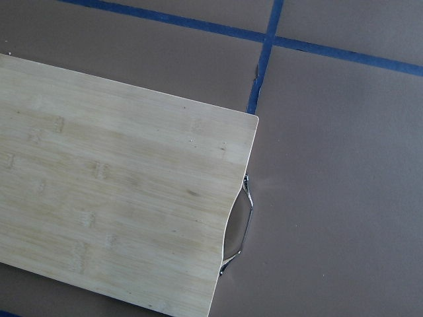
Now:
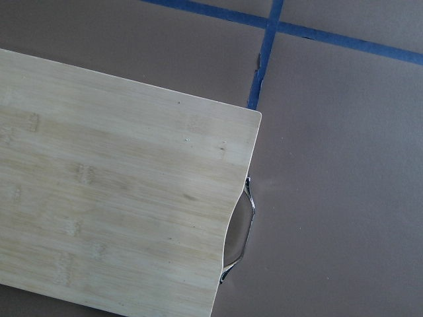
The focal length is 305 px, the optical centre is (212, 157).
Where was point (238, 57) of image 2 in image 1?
[238, 68]
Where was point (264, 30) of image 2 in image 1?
[261, 43]
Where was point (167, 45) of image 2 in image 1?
[176, 57]
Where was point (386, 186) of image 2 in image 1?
[378, 187]
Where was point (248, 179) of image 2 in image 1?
[246, 177]
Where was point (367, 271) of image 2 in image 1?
[362, 269]
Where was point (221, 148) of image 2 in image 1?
[222, 148]
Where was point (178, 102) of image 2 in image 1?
[184, 107]
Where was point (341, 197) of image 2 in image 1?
[334, 196]
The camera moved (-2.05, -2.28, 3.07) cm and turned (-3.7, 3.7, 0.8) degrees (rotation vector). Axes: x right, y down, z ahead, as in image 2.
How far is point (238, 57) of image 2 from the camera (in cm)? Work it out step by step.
Match in image 1: (238, 68)
Lens distortion: small
With the camera's turn undone = (238, 68) rotated by (3.7, -3.7, -0.8) degrees = (217, 46)
Parallax in x = 217 - 238 = -21 px
Pixels from centre = 217 - 212 = 5 px
Depth = (focal length · move right - pixels from centre · move ahead) / parallax = (305 · (-2.05) - 5 · 3.07) / (-21) = (-625.25 - 15.35) / (-21) = -640.6 / (-21) = 30.5 cm
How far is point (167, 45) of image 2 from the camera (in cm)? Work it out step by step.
Match in image 1: (176, 57)
Lens distortion: small
With the camera's turn undone = (176, 57) rotated by (3.7, -3.7, -0.8) degrees = (153, 34)
Parallax in x = 153 - 167 = -14 px
Pixels from centre = 153 - 212 = -59 px
Depth = (focal length · move right - pixels from centre · move ahead) / parallax = (305 · (-2.05) - (-59) · 3.07) / (-14) = (-625.25 - (-181.13)) / (-14) = -444.12 / (-14) = 31.7 cm
